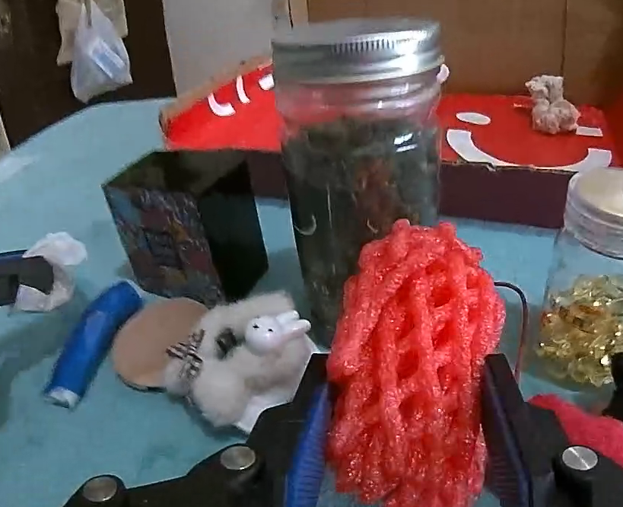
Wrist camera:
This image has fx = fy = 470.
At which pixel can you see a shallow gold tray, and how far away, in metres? not in frame
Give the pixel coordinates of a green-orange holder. green-orange holder not found
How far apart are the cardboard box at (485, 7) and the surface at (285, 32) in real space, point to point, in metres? 0.349 m
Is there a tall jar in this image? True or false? true
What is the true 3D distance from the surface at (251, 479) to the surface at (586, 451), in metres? 0.059 m
